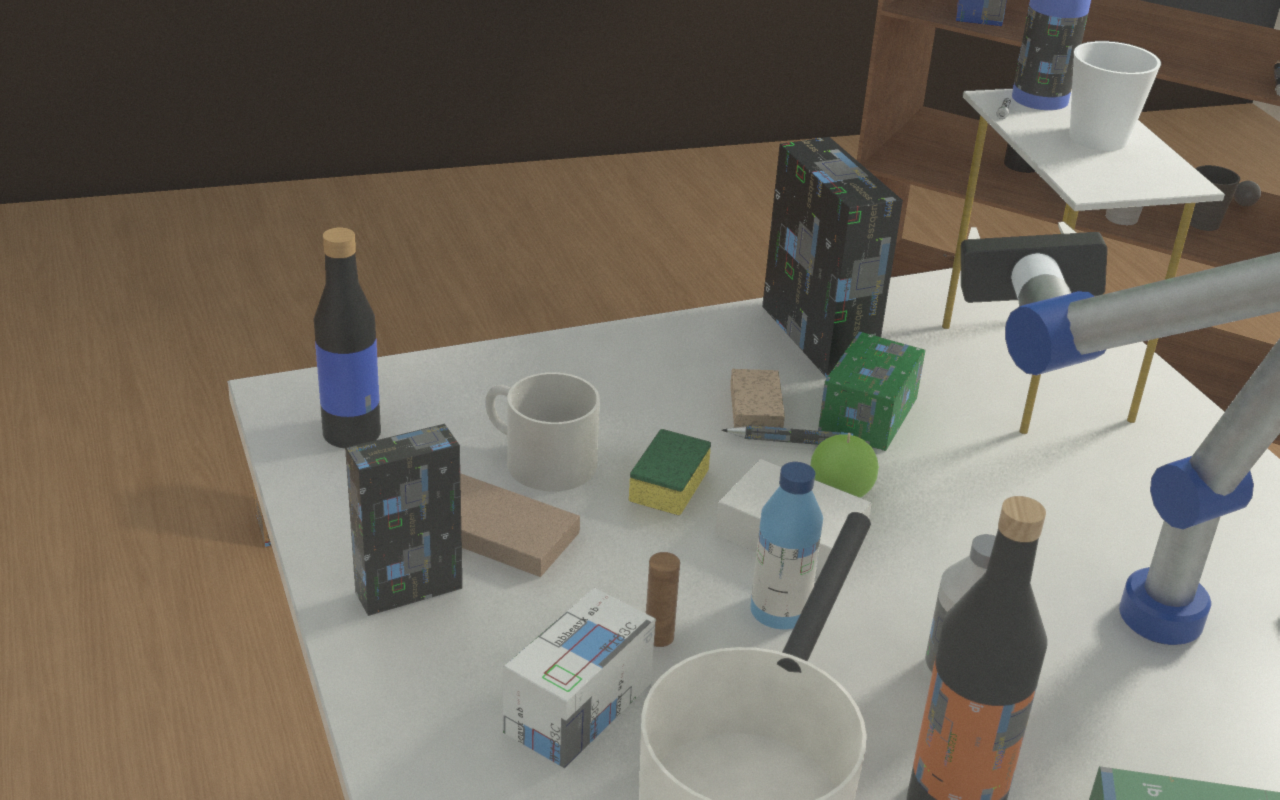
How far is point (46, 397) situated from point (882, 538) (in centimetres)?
221.5

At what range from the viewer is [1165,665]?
4.606 feet

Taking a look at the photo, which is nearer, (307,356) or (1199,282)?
(1199,282)

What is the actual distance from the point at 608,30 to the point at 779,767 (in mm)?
3071

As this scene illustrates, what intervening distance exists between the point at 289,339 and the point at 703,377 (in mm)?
1876

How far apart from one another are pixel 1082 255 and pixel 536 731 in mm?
632

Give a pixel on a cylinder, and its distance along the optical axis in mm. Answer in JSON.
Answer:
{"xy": [663, 595], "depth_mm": 1357}

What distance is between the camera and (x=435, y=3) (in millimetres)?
3904

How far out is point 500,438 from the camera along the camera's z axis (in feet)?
5.38

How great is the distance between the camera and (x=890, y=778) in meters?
1.28

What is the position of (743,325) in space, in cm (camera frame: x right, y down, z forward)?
(12.2, -8.8, 185.1)

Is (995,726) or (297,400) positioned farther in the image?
(297,400)

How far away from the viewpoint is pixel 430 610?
141.7 cm

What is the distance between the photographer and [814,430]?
1655 mm

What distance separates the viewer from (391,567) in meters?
1.39

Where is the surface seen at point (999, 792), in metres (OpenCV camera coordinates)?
(0.274, 0.299, 1.201)

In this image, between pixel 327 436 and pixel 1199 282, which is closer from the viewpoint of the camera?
pixel 1199 282

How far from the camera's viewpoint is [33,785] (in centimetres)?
237.1
